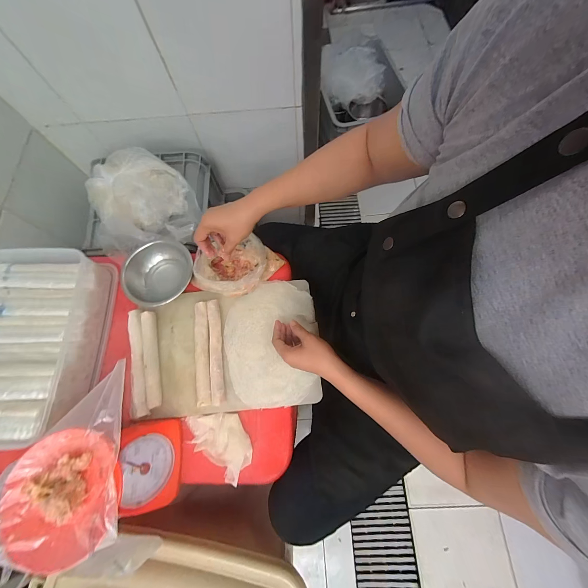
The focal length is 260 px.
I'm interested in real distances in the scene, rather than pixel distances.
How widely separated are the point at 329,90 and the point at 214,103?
30.17 inches

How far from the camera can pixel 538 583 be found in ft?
2.91

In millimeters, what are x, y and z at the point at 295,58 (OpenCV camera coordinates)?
(4, -606, 661)

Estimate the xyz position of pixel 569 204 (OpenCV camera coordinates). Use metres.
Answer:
(0.171, -0.055, 0.159)

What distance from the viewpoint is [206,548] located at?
0.46 metres

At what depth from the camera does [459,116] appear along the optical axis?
215mm

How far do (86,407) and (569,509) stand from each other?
580mm

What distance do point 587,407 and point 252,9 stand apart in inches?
33.48

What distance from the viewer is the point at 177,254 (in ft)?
2.00

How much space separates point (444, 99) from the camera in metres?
0.23

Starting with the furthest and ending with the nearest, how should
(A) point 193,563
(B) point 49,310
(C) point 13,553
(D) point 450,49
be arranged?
(B) point 49,310
(A) point 193,563
(C) point 13,553
(D) point 450,49

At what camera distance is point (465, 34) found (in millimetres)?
201

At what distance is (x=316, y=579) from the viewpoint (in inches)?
35.96

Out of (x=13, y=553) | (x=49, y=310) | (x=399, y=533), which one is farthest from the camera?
(x=399, y=533)

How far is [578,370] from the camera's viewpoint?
0.17 metres

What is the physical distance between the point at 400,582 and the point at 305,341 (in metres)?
1.09

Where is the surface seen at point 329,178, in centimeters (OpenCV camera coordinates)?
(6.0, -19.6, 43.5)

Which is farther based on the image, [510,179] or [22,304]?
[22,304]

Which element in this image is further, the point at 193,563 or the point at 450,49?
the point at 193,563

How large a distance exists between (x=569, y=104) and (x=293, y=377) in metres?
0.50

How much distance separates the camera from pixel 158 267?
614 millimetres

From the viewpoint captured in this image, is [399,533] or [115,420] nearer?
[115,420]

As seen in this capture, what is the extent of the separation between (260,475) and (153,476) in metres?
0.19
